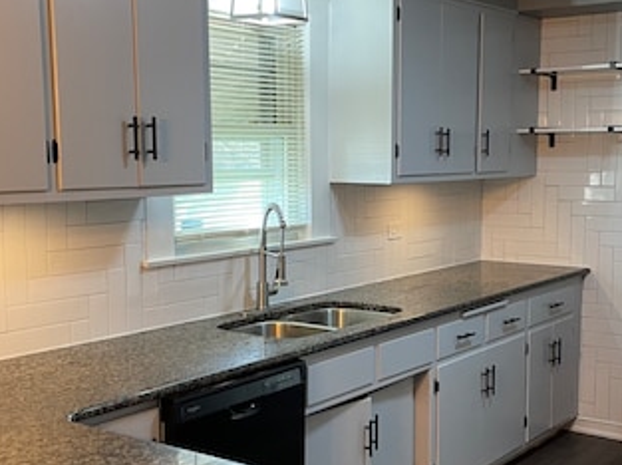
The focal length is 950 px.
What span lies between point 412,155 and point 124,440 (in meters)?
2.35

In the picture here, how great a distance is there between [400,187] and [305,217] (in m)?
0.74

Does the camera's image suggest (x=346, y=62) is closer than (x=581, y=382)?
Yes

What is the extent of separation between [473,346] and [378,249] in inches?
29.0

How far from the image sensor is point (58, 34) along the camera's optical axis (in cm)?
270

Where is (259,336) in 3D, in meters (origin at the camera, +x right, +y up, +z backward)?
(-0.18, -0.37, -3.36)

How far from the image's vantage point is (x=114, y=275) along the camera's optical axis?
329cm

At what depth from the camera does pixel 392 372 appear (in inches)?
141

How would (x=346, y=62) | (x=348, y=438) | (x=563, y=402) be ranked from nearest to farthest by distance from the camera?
(x=348, y=438)
(x=346, y=62)
(x=563, y=402)

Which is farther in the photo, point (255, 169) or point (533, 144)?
point (533, 144)

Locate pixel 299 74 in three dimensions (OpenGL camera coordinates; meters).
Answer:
(-0.05, 0.68, -4.12)

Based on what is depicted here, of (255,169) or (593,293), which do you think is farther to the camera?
(593,293)

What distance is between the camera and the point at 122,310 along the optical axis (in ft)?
10.9

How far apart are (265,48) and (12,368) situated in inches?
67.9

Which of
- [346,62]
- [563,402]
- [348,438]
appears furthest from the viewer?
[563,402]

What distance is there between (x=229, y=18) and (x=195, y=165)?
0.78 meters

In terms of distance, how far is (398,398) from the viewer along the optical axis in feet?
12.2

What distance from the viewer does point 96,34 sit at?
2.80 meters

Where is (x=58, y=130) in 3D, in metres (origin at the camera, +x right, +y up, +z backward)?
(-0.71, 0.29, -2.71)

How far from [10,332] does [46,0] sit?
3.35 ft

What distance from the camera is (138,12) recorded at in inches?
115

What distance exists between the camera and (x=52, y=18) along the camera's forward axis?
269 cm

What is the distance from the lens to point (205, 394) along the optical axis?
2.73 meters
